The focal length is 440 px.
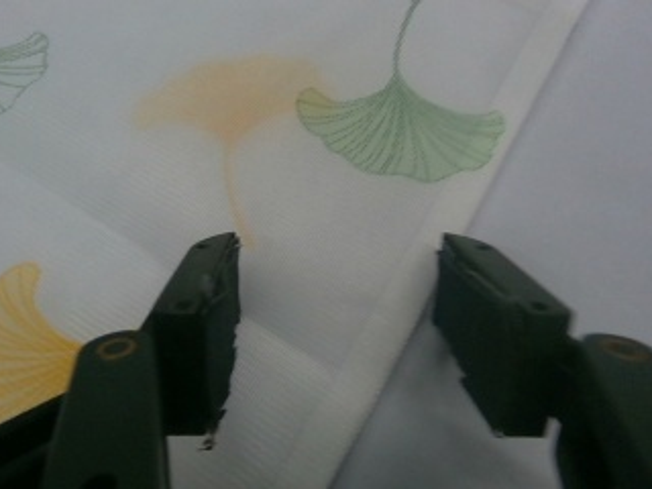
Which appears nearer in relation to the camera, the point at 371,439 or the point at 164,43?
the point at 371,439

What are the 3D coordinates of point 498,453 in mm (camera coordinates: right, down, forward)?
(36, 44, 95)

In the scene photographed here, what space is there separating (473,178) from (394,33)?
2.46 inches

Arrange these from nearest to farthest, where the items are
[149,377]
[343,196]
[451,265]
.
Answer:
[149,377] < [451,265] < [343,196]

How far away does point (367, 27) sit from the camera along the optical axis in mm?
159

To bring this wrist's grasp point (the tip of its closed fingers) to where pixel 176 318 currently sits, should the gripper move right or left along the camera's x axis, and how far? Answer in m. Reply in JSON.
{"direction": "left", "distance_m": 0.026}

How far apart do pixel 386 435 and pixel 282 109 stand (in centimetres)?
10.2

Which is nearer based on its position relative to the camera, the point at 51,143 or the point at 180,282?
the point at 180,282

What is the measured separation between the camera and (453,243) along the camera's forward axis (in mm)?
96

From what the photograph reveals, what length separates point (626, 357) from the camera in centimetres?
6.5

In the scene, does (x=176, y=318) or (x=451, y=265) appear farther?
(x=451, y=265)

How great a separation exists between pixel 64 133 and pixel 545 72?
165mm

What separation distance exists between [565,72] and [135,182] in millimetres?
149

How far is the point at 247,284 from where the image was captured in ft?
0.362

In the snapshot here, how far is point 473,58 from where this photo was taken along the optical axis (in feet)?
0.521

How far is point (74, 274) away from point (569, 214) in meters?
0.146

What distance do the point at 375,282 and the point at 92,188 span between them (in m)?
0.088

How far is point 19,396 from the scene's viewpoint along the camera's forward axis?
3.79 inches

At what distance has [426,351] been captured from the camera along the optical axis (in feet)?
0.330

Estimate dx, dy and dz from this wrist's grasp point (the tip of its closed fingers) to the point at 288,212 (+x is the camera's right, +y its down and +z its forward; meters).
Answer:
(-0.013, -0.015, 0.007)

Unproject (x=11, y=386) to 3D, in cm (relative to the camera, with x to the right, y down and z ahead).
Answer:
(-7.2, 3.3, 9.7)

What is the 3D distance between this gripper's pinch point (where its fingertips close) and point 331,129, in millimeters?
48

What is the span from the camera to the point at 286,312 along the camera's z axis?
0.348ft

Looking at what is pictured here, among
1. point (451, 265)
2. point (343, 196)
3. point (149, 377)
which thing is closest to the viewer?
point (149, 377)

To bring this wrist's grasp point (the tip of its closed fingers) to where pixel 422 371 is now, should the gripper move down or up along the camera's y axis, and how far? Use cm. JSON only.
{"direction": "down", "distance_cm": 2.2}

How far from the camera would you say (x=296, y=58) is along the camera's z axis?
0.152 meters

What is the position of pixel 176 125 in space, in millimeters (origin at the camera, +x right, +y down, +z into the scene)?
(-48, -38, 138)
